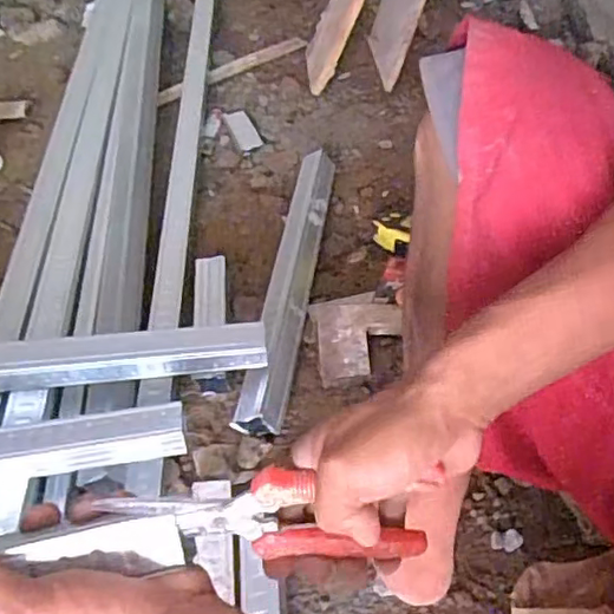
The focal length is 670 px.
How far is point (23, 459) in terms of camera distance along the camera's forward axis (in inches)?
25.05

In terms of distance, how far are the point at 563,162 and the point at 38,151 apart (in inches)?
37.78

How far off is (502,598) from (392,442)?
370mm

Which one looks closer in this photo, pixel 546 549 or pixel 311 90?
pixel 546 549

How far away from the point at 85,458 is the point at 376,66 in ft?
2.761

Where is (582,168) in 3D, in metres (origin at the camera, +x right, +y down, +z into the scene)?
(0.166, -0.083, 0.382)

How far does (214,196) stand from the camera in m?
0.984

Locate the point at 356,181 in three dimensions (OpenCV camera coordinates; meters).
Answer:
(0.077, -0.190, 1.009)

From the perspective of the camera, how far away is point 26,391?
2.327 feet

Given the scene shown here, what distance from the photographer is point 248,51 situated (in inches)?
48.96

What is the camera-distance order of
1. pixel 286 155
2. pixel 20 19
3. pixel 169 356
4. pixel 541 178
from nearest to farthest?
pixel 541 178, pixel 169 356, pixel 286 155, pixel 20 19

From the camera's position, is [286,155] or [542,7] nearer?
[286,155]

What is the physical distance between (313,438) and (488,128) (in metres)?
0.214

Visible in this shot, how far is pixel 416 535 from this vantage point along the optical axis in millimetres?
382

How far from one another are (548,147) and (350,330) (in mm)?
401

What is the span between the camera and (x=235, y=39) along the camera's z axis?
49.59 inches

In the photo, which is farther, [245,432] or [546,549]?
[245,432]

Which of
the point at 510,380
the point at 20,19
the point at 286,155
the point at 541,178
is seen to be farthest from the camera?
the point at 20,19

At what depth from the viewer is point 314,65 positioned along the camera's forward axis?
1171mm

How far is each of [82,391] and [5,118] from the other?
1.962ft

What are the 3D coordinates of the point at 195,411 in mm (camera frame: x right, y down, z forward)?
(-115, 111, 760)

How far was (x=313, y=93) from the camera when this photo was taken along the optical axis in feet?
3.724

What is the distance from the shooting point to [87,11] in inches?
53.74
